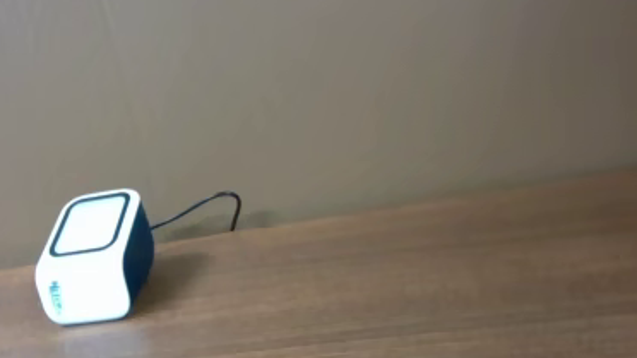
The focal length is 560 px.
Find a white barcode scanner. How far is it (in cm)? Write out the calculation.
Pixel: (95, 262)
Opposite edges: (38, 263), (152, 250)
Size in pixels = sqrt((152 - 38)^2 + (263 - 250)^2) = 115 px
Actual size: about 10.7 cm
Distance = focal length * actual size / size in pixels = 560 * 10.7 / 115 = 52.1 cm
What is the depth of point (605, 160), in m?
0.593
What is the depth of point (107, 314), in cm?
51.6
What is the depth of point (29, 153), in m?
0.633
